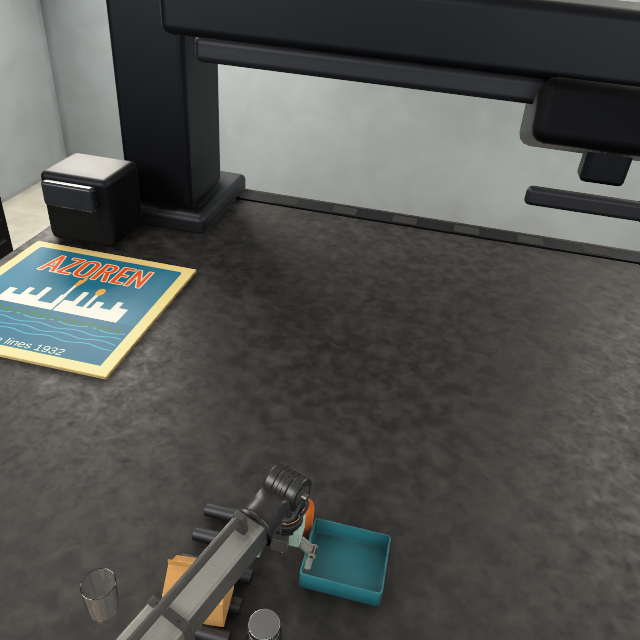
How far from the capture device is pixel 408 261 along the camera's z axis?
258.1cm

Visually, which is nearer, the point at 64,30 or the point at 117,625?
the point at 117,625

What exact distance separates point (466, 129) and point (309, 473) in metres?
3.59

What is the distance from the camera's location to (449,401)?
1837mm

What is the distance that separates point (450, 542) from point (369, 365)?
678 mm

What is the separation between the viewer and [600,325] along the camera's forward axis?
2.26 m

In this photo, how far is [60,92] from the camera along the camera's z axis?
5.01 metres

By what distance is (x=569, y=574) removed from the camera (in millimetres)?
1367

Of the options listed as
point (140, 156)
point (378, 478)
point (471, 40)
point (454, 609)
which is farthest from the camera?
point (140, 156)

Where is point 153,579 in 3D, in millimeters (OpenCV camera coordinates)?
(-360, 561, 1283)

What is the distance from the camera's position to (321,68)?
2.23 meters

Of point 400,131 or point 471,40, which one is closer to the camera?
point 471,40

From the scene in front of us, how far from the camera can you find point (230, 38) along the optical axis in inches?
85.87

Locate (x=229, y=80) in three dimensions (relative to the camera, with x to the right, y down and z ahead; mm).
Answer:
(-707, -1872, 4642)

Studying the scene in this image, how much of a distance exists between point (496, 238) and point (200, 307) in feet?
4.81

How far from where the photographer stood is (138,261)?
2383mm

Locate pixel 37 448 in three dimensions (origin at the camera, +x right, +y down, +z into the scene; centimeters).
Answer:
(-74.3, 33.8, 156.2)

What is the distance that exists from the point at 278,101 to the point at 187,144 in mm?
2309

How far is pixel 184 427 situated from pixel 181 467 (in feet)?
0.48

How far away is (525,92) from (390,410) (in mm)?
1250

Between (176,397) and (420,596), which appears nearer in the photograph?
(420,596)

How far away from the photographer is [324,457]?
1609 millimetres

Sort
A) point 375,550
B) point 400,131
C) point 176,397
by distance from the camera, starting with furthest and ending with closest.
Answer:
1. point 400,131
2. point 176,397
3. point 375,550
